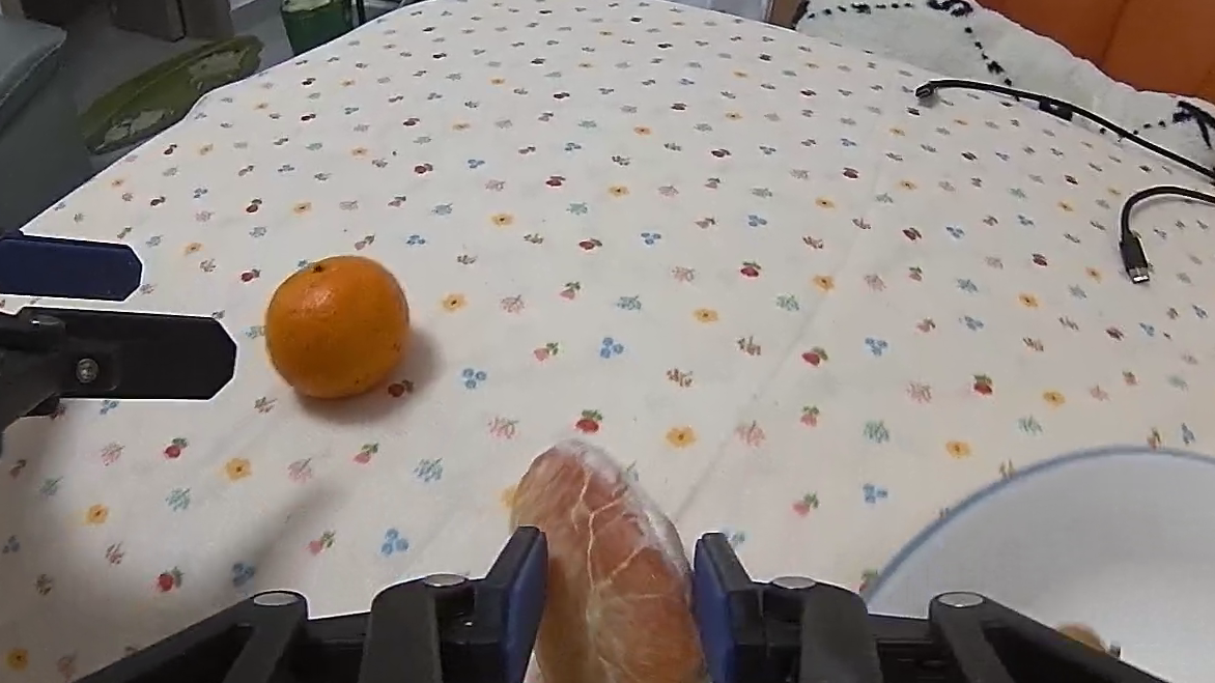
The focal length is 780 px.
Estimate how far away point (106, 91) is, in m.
2.118
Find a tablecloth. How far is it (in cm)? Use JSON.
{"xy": [602, 175], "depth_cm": 30.7}
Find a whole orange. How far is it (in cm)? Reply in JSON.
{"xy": [335, 328], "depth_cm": 20.0}
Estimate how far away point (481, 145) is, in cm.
32.2
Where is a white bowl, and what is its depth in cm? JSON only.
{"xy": [1152, 581], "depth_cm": 15.5}
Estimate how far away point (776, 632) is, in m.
0.097
